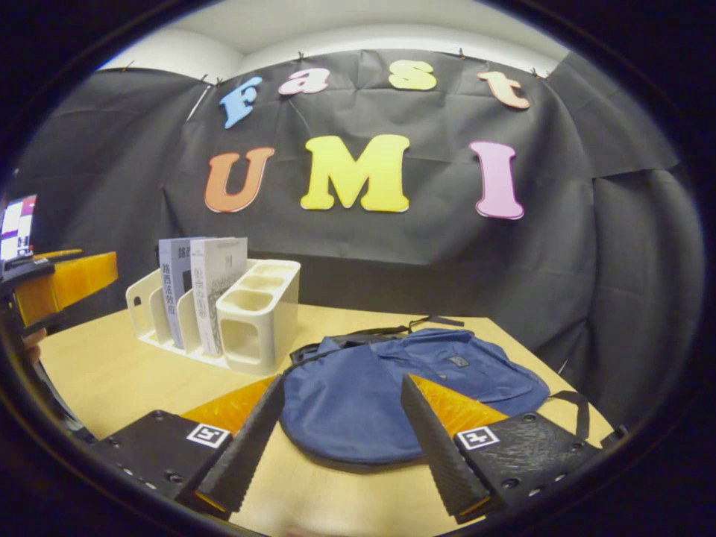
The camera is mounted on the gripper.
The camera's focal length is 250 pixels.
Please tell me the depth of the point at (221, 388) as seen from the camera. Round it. About 32 cm
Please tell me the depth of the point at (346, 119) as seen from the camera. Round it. About 73 cm
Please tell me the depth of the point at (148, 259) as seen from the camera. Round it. About 85 cm
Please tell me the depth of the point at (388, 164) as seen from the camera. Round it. About 72 cm
